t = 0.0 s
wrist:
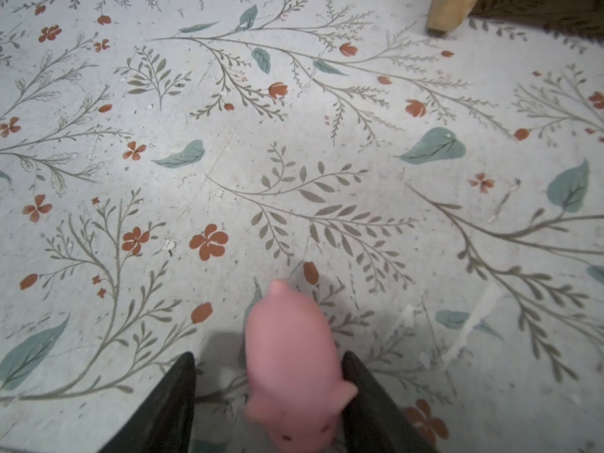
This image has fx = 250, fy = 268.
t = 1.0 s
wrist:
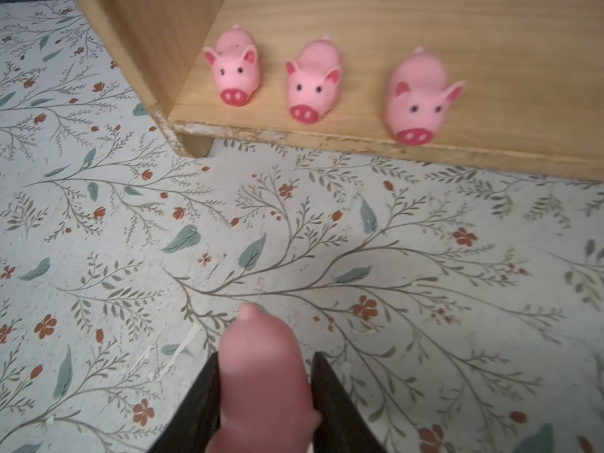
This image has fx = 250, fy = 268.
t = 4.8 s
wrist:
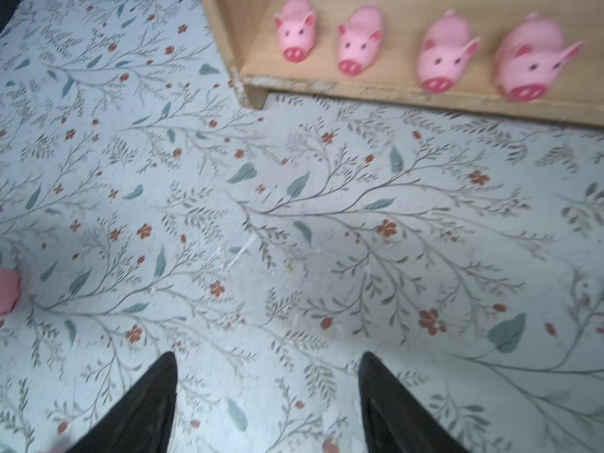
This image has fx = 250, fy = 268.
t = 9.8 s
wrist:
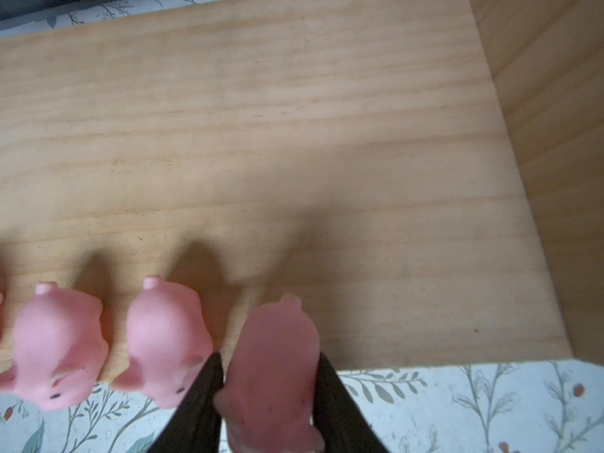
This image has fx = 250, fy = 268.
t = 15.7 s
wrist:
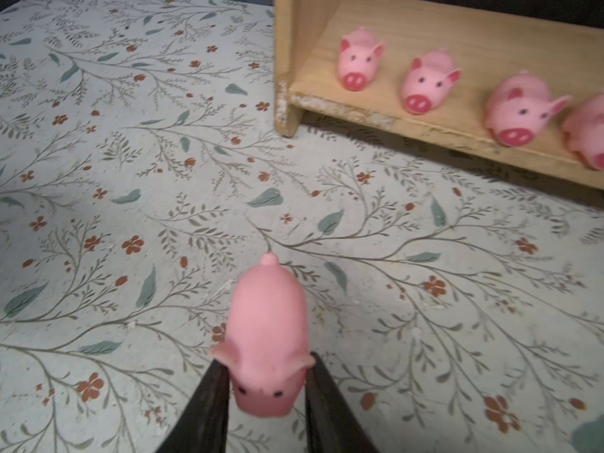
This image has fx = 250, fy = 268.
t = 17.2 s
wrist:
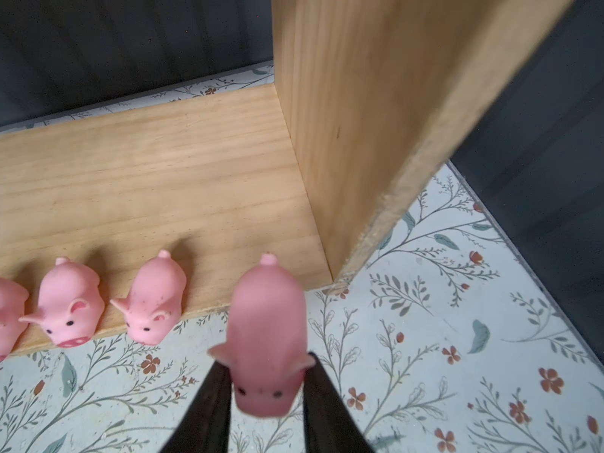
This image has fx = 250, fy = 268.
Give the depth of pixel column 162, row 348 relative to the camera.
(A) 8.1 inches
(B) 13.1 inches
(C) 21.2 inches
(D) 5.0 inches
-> A
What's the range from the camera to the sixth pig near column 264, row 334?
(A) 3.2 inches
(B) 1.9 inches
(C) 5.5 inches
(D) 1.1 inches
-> A
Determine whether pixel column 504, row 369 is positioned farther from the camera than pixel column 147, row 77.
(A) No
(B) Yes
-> A
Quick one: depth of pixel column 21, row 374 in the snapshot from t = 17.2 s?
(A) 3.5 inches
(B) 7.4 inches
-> B
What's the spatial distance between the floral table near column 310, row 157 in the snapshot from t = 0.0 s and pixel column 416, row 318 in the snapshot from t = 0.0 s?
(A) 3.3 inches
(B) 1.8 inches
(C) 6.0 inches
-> A
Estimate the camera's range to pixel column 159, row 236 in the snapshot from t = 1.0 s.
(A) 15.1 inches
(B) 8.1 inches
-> B
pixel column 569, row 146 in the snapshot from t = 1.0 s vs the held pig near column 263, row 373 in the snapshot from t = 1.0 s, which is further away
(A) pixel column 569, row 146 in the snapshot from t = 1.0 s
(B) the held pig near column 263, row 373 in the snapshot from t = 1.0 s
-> A
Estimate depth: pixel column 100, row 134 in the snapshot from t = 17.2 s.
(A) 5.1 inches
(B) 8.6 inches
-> B
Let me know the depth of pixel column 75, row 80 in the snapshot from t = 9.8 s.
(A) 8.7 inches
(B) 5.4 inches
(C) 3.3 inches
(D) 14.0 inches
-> B
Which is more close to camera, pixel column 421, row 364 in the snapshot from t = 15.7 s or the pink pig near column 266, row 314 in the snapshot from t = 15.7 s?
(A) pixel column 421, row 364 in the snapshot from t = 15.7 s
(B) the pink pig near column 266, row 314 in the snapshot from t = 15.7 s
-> B
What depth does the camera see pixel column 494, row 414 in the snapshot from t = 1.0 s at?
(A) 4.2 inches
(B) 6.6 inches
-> B
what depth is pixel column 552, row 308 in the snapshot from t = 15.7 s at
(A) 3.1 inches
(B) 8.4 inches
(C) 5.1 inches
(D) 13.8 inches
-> B
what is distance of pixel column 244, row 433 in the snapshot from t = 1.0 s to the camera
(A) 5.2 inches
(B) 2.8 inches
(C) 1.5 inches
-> B
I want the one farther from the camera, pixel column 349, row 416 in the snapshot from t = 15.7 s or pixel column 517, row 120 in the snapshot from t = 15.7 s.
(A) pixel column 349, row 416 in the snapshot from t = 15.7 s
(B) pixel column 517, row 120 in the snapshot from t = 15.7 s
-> B
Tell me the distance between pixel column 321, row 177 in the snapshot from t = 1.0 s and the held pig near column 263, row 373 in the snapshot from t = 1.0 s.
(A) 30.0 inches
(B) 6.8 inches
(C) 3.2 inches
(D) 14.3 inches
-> B
